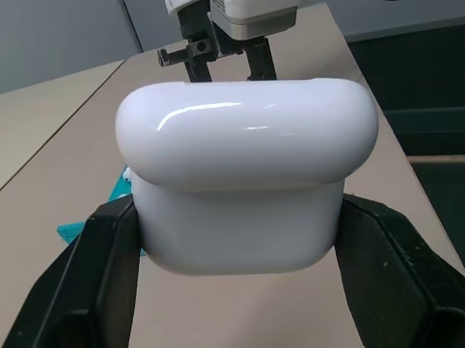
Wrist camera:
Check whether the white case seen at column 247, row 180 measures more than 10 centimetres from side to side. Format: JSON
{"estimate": false}
